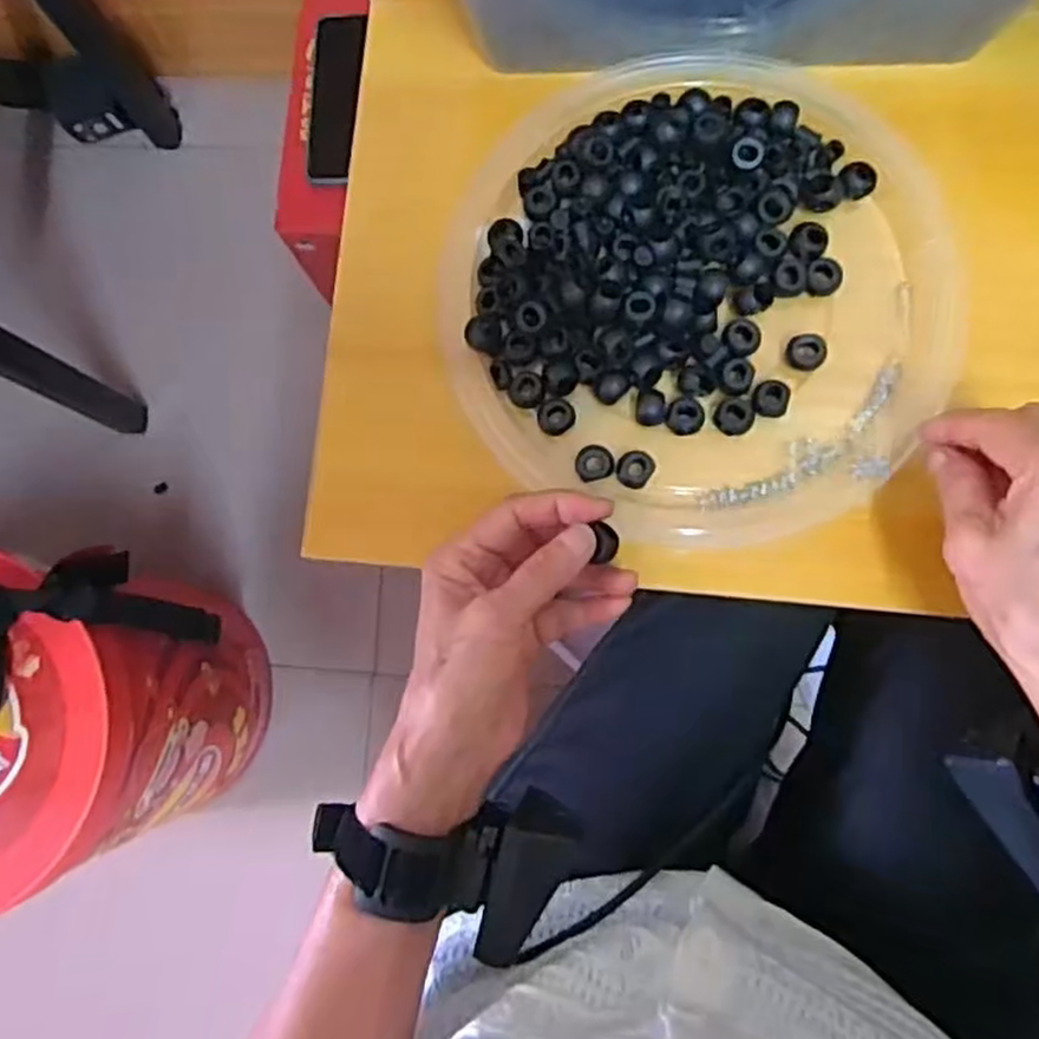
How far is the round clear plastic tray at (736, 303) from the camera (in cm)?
40.6
